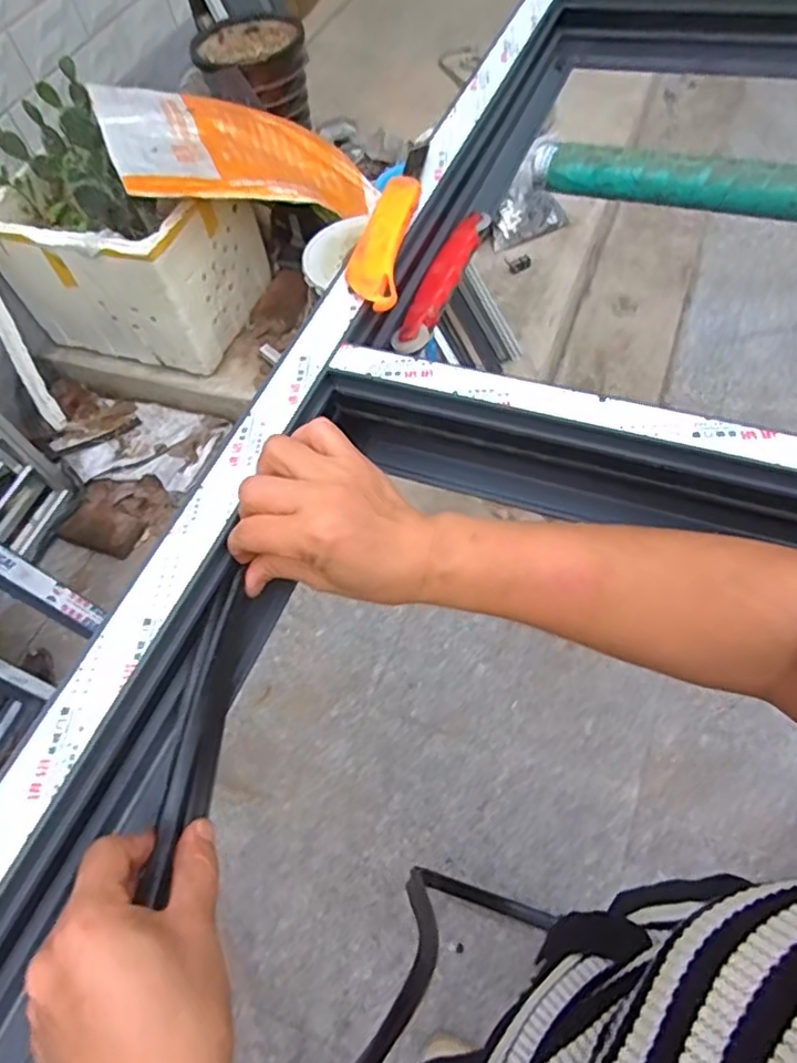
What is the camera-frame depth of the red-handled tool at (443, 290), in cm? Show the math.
Edge pixels: (477, 213), (402, 352)
Physical size across the line of sight ≈ 14.2 cm
Apparent size = √((477 - 402)² + (352 - 213)²) = 158 px
Focal length ≈ 660 px
Depth = focal length × physical size / apparent size = 660 × 14.2 / 158 = 59.3 cm
